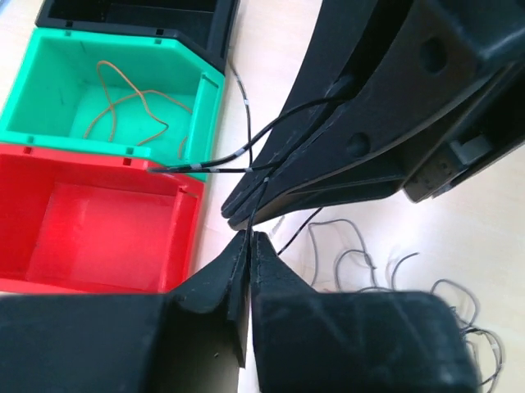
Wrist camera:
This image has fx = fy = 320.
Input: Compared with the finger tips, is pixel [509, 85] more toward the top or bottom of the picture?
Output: top
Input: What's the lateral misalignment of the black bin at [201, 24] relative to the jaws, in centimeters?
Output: 7.2 cm left
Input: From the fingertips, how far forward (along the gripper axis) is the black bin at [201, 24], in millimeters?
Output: 337 mm
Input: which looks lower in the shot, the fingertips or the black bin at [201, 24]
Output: the fingertips
